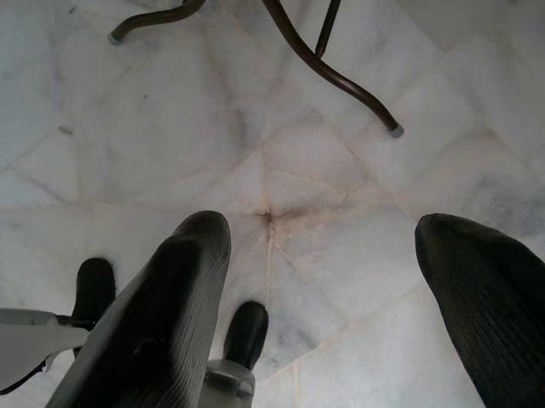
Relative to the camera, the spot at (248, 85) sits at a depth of 71.8 centimetres.
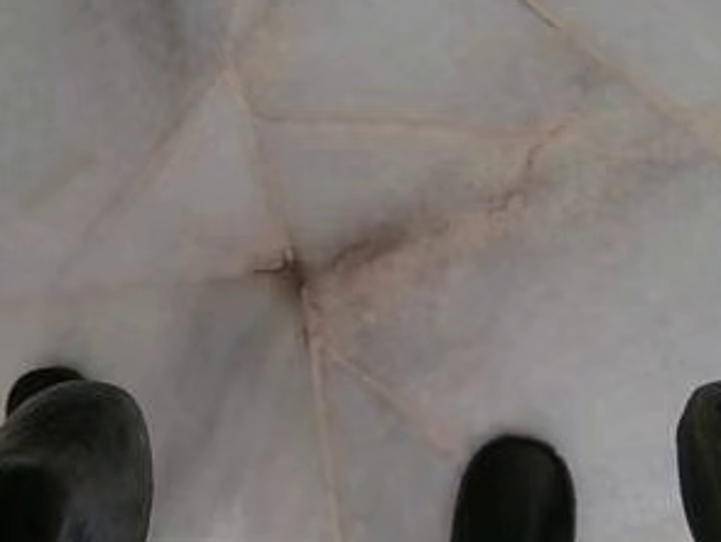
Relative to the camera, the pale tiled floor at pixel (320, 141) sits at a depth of 64.2 centimetres.
